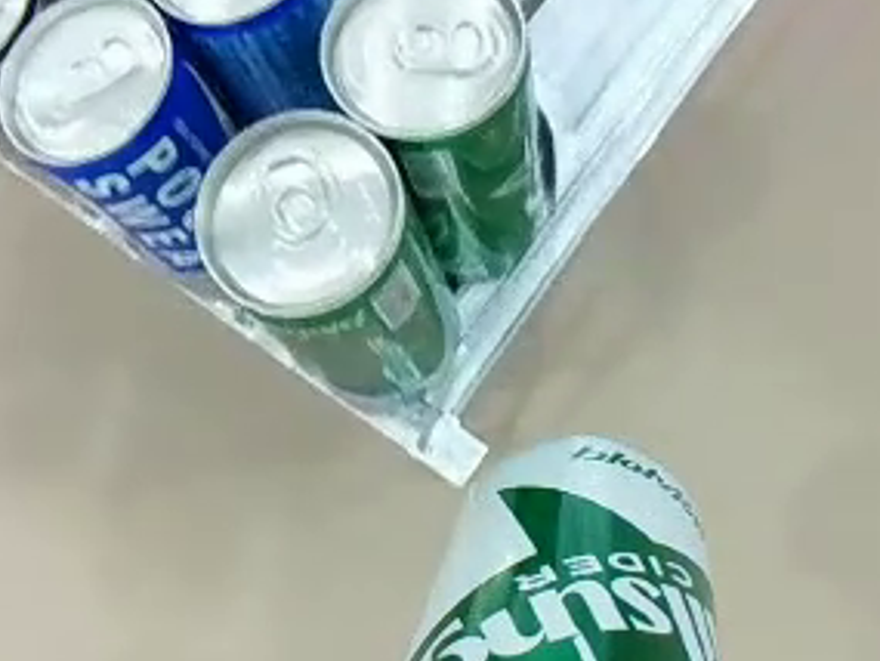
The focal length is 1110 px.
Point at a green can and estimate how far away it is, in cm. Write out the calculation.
Location: (307, 239)
Edges: (269, 325), (402, 192)
Apparent size = √((402 − 269)² + (325 − 192)²) = 188 px
Real size ≈ 4.5 cm
Depth = focal length × real size / apparent size = 1110 × 4.5 / 188 = 26.6 cm
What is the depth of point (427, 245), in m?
0.317
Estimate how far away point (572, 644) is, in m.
0.130
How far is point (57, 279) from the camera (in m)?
0.412
